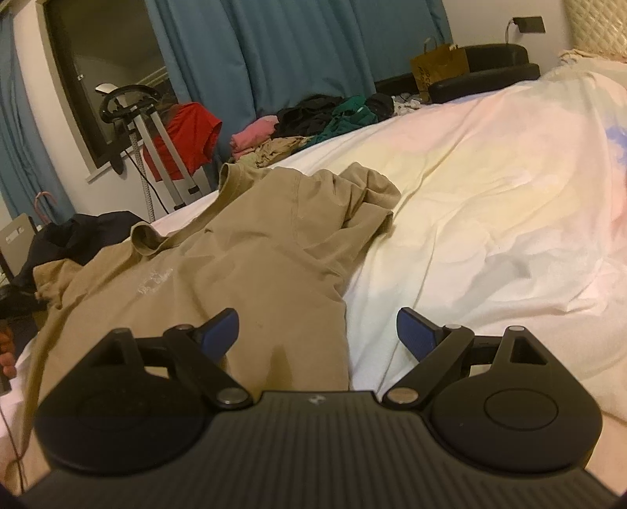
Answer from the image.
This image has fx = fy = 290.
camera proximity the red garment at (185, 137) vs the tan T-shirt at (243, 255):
The tan T-shirt
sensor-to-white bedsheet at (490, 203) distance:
10.5 inches
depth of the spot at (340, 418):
2.0 inches
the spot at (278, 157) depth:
41.9 inches
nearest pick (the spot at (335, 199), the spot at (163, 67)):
The spot at (335, 199)
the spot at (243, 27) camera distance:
44.3 inches
